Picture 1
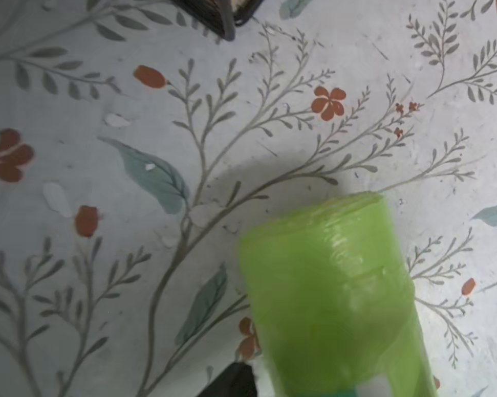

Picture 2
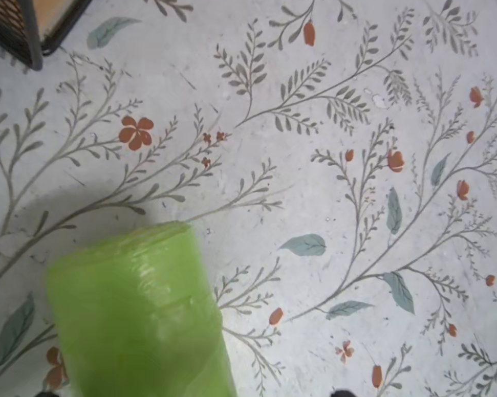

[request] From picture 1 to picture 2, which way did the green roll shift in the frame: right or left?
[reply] Left
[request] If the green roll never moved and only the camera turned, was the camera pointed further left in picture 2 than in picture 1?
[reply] No
